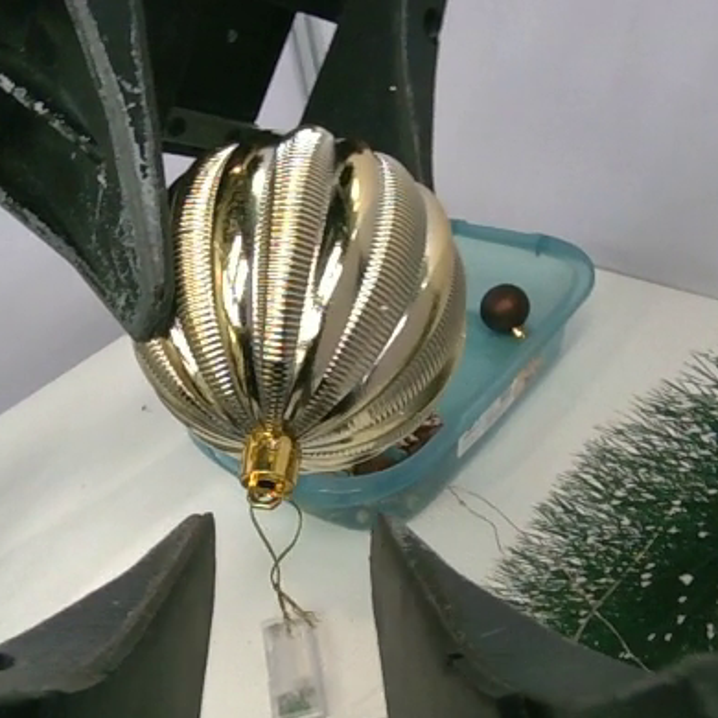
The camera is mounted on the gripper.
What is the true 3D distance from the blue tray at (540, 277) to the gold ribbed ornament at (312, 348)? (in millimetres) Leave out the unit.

622

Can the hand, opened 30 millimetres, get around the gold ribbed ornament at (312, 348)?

Nope.

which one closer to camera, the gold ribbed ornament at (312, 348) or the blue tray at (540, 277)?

gold ribbed ornament

